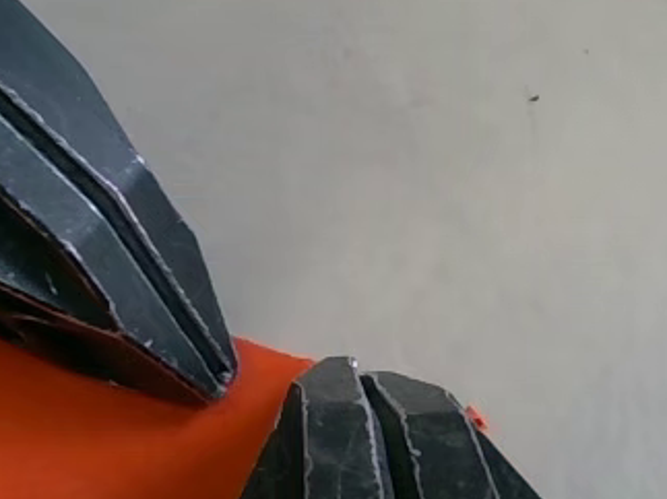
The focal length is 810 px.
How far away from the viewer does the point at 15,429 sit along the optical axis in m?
0.095

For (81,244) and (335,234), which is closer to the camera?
(81,244)

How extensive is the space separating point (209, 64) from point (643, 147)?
0.249ft

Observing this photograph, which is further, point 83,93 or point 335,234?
point 335,234

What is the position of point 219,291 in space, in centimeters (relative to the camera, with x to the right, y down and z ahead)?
(-1.6, 0.6, 11.4)

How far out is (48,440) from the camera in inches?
3.76

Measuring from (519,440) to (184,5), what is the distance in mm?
93

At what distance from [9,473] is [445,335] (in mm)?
60

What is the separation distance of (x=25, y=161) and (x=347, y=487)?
5.0 cm

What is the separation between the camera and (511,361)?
0.114m

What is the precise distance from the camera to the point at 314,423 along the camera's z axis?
0.264 ft

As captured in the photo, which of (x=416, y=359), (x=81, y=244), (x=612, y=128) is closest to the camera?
(x=81, y=244)

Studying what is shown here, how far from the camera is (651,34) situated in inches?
6.33

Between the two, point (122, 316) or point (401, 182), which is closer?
point (122, 316)

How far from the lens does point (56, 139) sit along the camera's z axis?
9.1cm

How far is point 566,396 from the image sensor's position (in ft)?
0.368

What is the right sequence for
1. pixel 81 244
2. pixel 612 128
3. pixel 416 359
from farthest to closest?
pixel 612 128 → pixel 416 359 → pixel 81 244

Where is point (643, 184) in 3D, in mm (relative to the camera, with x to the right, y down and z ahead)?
(52, -11, 138)

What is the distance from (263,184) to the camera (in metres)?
0.125

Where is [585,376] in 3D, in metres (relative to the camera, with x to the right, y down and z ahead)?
(0.036, 0.018, 0.115)

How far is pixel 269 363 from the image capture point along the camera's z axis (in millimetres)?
108

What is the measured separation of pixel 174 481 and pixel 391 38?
8.9 centimetres
